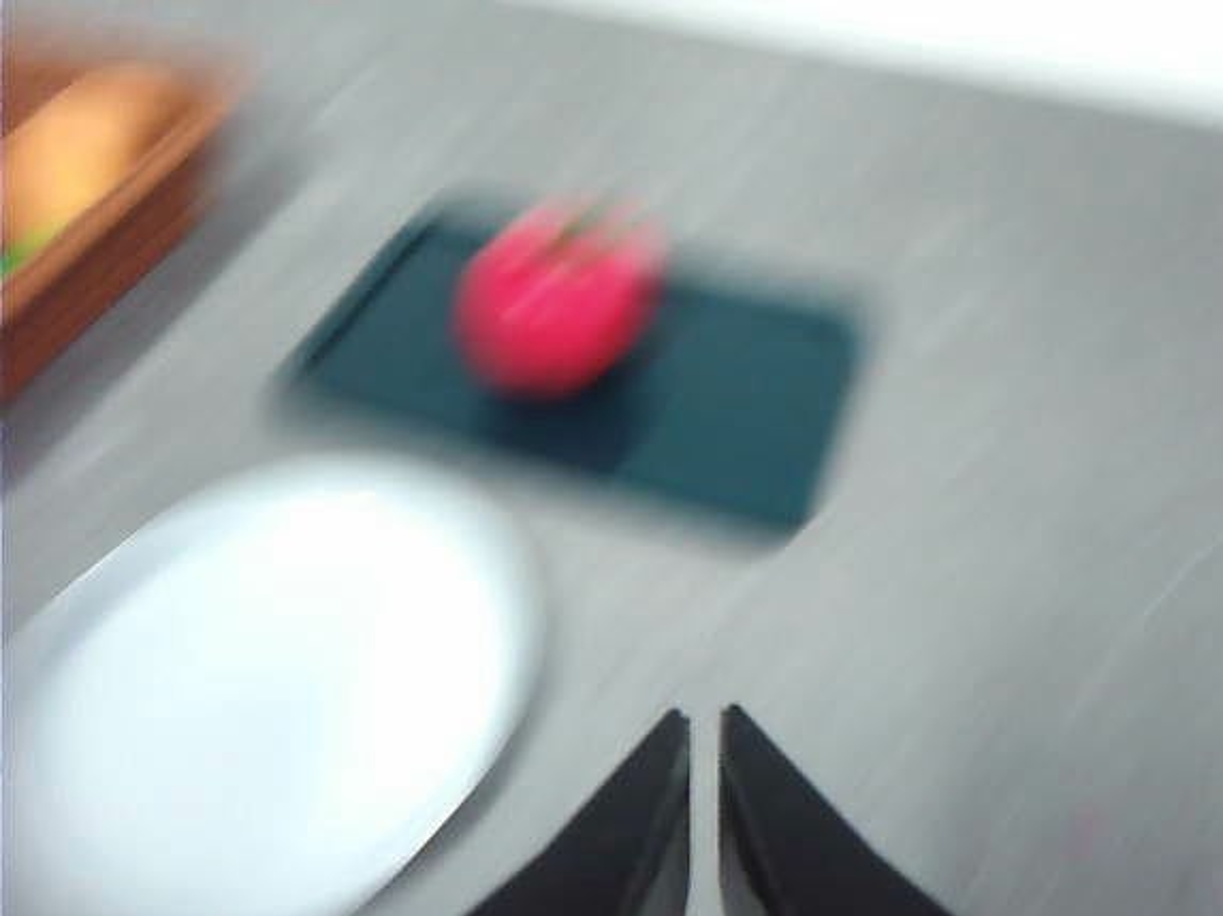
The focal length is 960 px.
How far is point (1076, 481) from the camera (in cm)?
45.6
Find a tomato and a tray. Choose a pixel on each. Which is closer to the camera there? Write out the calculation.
Tomato: pixel (556, 308), depth ≈ 41.8 cm
Tray: pixel (726, 406), depth ≈ 47.1 cm
Compare the depths: 41.8 < 47.1
Closer to the camera: tomato
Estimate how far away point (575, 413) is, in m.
0.464
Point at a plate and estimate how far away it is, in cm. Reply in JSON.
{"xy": [235, 705], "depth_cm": 36.4}
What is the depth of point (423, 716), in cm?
36.3
